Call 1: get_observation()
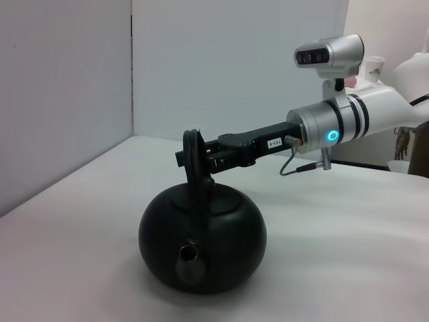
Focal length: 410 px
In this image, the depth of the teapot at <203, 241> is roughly 36.7 cm.
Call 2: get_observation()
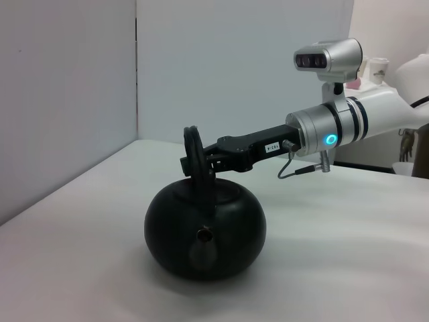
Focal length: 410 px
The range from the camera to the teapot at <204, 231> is 39.6 cm.
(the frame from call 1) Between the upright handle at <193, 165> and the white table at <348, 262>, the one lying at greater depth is the white table.
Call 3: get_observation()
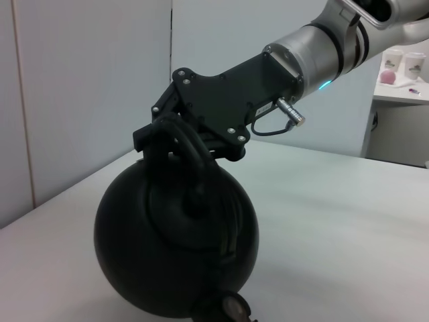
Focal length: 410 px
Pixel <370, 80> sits 73.7 cm from the camera.
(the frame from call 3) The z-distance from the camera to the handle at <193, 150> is 25.6 cm.
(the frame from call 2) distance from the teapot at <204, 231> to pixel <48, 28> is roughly 36.2 cm
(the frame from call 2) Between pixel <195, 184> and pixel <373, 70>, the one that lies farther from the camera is pixel <373, 70>.
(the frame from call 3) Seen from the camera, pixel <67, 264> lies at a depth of 42.9 cm.
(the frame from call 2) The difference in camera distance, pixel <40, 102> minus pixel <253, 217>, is 14.1 cm.
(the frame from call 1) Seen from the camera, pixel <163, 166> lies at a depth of 72.4 cm.
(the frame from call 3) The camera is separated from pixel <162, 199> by 27.9 cm.
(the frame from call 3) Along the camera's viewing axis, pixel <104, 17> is 59.9 cm out.
